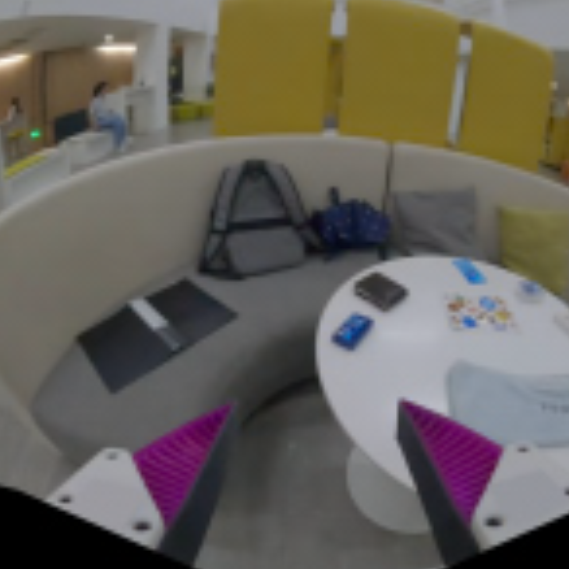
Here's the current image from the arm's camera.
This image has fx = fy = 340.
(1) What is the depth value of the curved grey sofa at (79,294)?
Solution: About 0.99 m from the camera.
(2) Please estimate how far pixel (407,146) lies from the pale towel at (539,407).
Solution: The distance is about 1.34 m.
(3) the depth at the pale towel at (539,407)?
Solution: That's 0.51 m.
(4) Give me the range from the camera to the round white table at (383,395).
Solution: 0.60 m from the camera.
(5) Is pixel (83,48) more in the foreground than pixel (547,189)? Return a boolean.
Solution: False
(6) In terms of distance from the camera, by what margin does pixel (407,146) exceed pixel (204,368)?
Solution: About 0.53 m.
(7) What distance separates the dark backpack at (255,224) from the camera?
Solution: Around 1.35 m.
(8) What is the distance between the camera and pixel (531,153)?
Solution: Looks like 1.43 m.
